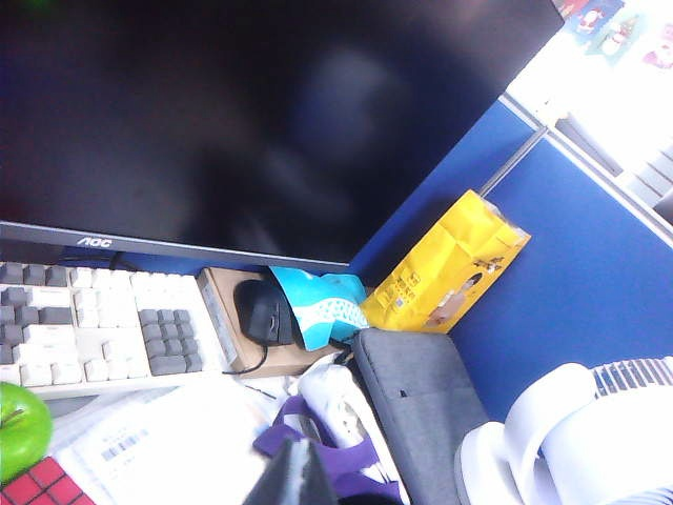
<question>Has the spot at (147, 404) got more than 110 centimeters of space between it and the camera? (yes/no)</question>
<answer>No.</answer>
<question>In this image, which is closer: the spot at (257, 345) or the spot at (114, 49)?</question>
<answer>The spot at (114, 49).</answer>
<question>How far does the camera sit from the spot at (228, 154)? Round it.</question>
<answer>37 centimeters.</answer>
<question>Report the depth value at the spot at (413, 329). Round it.</question>
<answer>80 centimeters.</answer>
